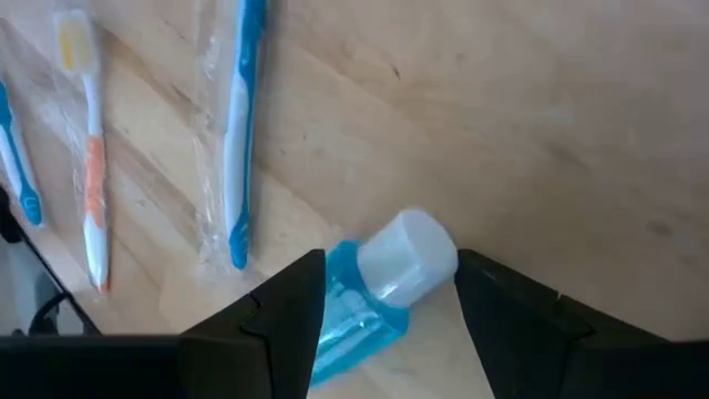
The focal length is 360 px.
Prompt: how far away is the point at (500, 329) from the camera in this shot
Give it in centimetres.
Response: 8 cm.

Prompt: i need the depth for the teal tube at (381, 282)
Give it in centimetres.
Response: 10 cm.

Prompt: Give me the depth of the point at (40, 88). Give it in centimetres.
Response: 22 cm.

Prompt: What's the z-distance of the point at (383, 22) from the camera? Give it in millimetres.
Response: 104 mm.

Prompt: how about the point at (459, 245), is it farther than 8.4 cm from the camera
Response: Yes.

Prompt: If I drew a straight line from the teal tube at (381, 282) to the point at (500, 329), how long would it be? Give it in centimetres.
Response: 4 cm.

